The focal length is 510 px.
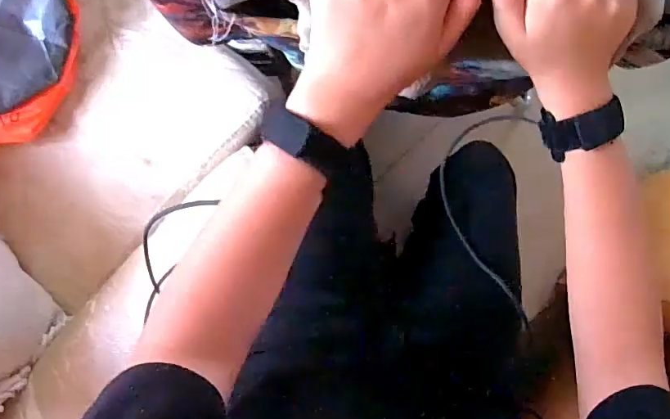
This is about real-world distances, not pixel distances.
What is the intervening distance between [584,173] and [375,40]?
163 mm

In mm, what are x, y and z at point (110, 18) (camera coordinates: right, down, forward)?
(-376, -328, 752)

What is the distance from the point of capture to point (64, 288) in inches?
30.32

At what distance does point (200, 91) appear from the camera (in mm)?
758

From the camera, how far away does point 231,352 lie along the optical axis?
1.038 feet

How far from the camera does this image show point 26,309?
736mm

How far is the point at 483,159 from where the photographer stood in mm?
683

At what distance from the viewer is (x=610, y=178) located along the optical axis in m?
0.292

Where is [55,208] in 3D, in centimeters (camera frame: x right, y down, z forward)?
(-47.9, 0.0, 77.4)

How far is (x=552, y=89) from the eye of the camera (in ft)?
0.993

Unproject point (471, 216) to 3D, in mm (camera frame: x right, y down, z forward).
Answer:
(165, 9, 593)

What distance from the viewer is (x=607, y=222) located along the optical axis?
294mm

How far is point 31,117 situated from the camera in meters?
0.713
